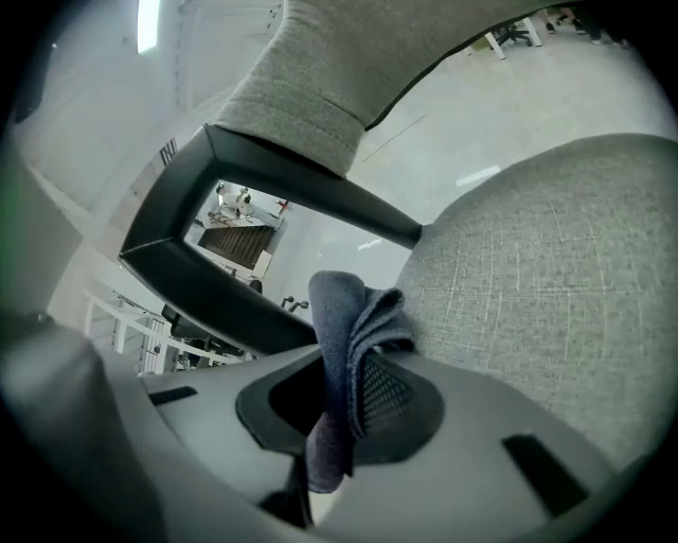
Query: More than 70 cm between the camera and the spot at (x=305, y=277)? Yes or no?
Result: Yes.
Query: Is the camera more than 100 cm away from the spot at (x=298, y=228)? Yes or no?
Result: Yes.
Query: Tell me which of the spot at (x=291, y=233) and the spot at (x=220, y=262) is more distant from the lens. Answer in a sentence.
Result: Checking the spot at (x=291, y=233) against the spot at (x=220, y=262), the farther from the camera turns out to be the spot at (x=220, y=262).
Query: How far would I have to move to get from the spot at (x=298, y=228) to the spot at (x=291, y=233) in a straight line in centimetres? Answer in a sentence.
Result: The spot at (x=298, y=228) and the spot at (x=291, y=233) sit about 14 cm from each other.
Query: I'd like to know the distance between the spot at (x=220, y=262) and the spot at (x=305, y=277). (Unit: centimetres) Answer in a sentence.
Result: The vector from the spot at (x=220, y=262) to the spot at (x=305, y=277) has a length of 273 cm.
